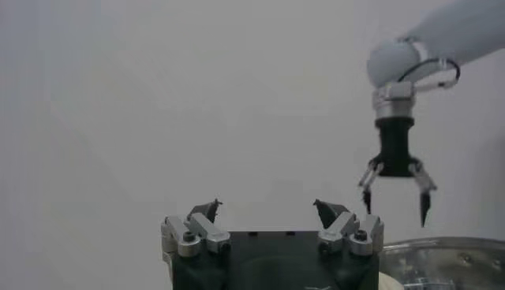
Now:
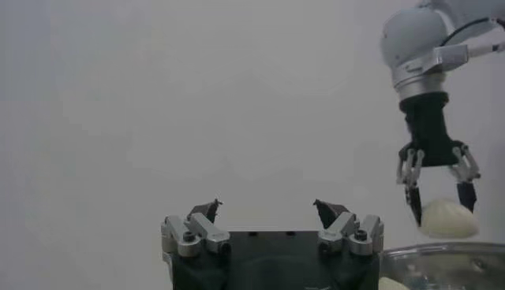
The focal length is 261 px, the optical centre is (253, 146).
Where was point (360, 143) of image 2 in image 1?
[355, 140]
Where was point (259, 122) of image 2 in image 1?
[256, 117]
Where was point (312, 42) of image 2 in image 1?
[309, 39]
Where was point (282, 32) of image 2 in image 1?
[280, 28]
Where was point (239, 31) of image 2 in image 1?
[237, 25]
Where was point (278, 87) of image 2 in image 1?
[275, 82]
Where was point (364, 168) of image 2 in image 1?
[358, 164]
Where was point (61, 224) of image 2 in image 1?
[55, 217]
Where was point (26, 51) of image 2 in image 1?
[19, 40]
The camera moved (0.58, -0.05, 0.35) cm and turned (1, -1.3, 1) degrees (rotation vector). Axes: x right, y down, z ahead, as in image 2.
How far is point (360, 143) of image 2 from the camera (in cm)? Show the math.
Match in image 1: (355, 140)
Lens distortion: small
Without the rotation = (355, 140) rotated by (-1, 1.3, -1) degrees = (362, 143)
Disparity in x = 362 − 360 = 2 px, too small to triangulate
Estimated depth ≈ 73.7 cm
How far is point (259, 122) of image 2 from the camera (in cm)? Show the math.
Match in image 1: (256, 117)
Lens distortion: small
Without the rotation = (256, 117) rotated by (-1, 1.3, -1) degrees = (261, 121)
Disparity in x = 261 − 259 = 2 px, too small to triangulate
Estimated depth ≈ 71.6 cm
